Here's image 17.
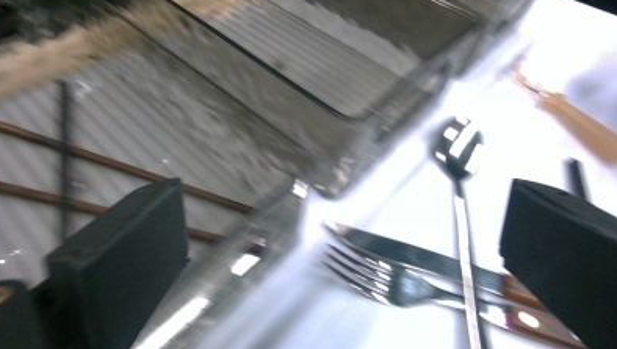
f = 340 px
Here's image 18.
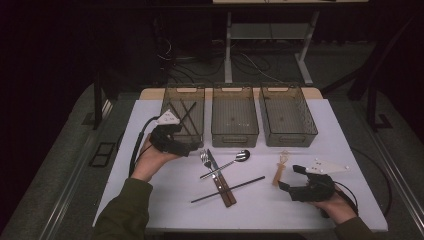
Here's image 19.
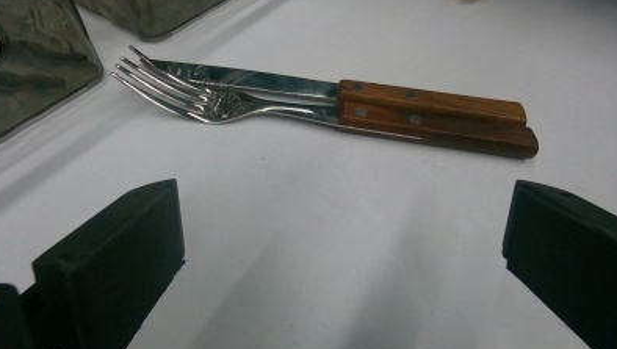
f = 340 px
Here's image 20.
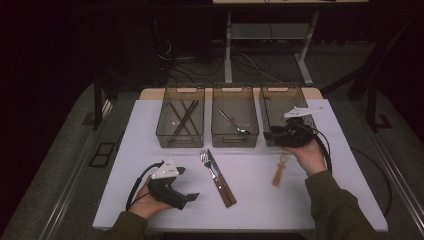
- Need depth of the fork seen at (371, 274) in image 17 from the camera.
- 19.8 cm
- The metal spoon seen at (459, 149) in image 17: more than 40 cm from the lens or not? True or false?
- False
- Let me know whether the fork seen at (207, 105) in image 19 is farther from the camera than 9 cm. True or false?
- True
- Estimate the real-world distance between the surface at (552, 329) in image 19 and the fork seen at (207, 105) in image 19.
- 17.2 cm
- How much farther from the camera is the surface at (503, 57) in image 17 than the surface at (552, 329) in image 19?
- 22.4 cm
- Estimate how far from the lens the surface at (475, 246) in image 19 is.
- 13.9 cm
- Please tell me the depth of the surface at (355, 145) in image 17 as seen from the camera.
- 18.7 cm
